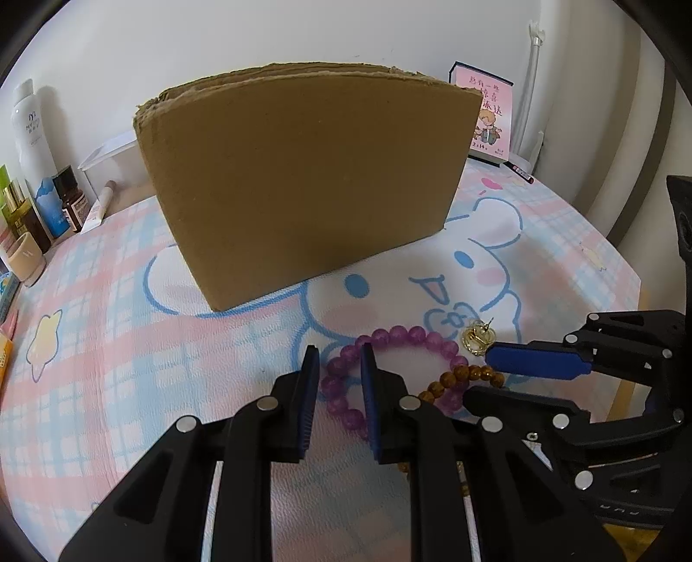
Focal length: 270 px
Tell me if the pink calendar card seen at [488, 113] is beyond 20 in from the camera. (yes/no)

no

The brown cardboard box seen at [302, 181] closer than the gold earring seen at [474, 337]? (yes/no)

yes

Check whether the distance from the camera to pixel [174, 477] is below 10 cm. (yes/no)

yes

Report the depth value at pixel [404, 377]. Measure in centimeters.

~12.5 cm

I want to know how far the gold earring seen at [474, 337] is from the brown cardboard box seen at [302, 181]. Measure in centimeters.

~12.2 cm

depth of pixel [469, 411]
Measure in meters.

~0.103 m

